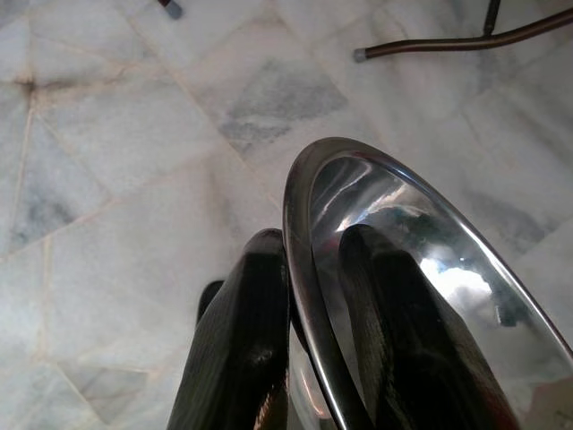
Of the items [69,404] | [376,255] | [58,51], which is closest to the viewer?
[376,255]

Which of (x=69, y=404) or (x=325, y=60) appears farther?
(x=325, y=60)

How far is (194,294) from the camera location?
0.65 meters

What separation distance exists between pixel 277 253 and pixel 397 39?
905 millimetres

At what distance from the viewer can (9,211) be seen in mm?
631

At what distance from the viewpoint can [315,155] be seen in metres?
0.12

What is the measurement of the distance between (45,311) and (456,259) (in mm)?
670

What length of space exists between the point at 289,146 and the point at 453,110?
410 millimetres

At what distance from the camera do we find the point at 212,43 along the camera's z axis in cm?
74.2

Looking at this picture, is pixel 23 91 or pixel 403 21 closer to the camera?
pixel 23 91

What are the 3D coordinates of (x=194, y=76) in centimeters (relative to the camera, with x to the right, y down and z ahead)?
(-19.1, -27.3, 72.2)

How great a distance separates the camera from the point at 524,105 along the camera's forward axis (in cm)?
86.3

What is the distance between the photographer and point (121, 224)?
654 millimetres

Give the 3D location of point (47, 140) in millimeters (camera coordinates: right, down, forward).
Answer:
(-444, -134, 659)

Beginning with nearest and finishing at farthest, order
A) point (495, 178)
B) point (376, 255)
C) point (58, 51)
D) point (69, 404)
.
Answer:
1. point (376, 255)
2. point (69, 404)
3. point (58, 51)
4. point (495, 178)

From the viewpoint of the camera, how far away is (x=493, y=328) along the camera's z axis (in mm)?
190

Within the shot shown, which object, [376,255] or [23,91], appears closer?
[376,255]

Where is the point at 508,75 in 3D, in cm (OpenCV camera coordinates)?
(52.0, -33.0, 86.6)

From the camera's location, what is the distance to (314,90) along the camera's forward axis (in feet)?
2.52

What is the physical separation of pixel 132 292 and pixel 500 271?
0.60 metres

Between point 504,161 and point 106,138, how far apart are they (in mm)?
859

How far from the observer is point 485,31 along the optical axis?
0.72 meters

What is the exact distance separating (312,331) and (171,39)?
0.79 m
